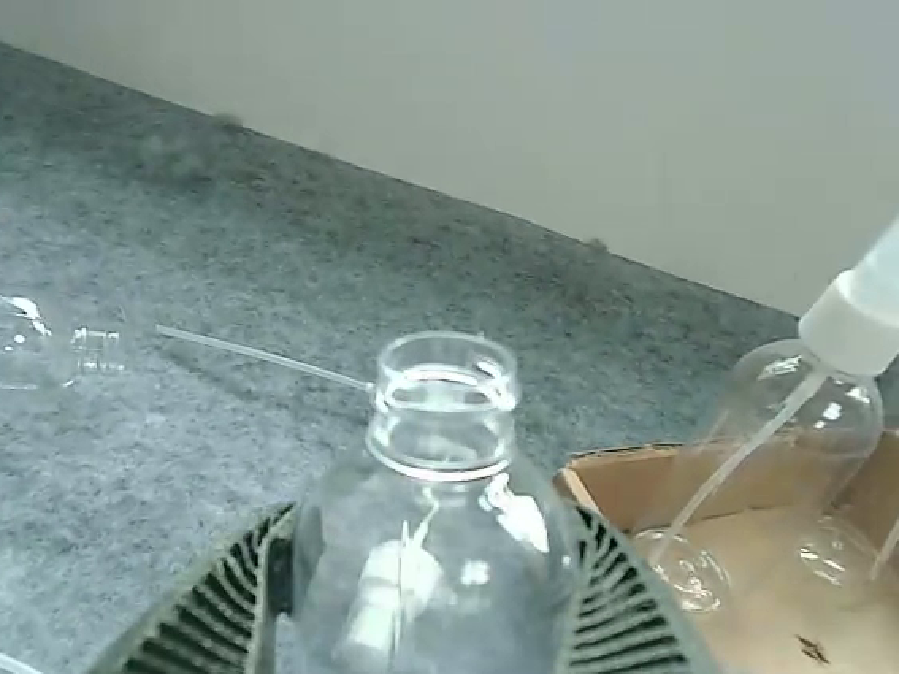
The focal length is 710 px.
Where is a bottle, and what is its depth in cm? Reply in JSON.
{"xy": [435, 562], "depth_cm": 10.2}
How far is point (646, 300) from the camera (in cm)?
39.7
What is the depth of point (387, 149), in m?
0.45
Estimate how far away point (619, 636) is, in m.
0.09
